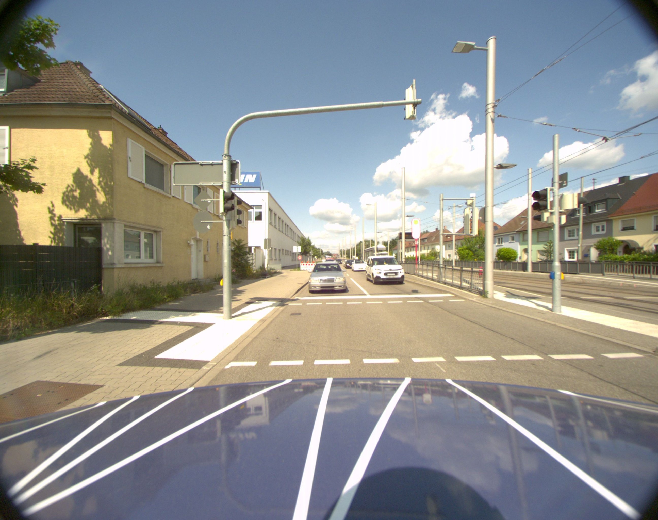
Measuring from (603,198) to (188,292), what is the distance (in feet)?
144

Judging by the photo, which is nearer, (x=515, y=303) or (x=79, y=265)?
(x=79, y=265)

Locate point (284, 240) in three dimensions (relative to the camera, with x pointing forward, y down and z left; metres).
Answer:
(40.53, -3.85, 8.04)

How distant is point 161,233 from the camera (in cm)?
940

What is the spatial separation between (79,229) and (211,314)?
16.9 ft

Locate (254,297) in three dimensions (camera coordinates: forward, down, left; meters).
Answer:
(9.70, 1.47, 3.19)

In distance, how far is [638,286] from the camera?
10786 mm

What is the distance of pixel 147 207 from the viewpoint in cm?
865

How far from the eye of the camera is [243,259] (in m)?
16.9

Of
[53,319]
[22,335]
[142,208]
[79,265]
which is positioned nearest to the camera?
[22,335]

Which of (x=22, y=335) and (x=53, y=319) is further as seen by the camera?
(x=53, y=319)

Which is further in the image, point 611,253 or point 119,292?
point 611,253

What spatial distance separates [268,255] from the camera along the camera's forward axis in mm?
29344

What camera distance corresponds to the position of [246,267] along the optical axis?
1674 centimetres

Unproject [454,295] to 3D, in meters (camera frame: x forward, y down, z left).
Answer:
(9.01, 1.27, -4.82)

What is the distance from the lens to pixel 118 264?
24.5 feet

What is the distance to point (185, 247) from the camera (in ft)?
36.3

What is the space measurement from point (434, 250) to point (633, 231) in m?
41.1

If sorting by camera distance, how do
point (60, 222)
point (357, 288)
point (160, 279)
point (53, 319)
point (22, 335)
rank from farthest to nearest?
1. point (357, 288)
2. point (160, 279)
3. point (60, 222)
4. point (53, 319)
5. point (22, 335)

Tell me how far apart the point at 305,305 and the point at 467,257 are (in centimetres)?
4592

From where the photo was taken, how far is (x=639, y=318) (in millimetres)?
5797

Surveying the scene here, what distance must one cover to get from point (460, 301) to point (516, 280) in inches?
436

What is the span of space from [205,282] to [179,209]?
3.78m
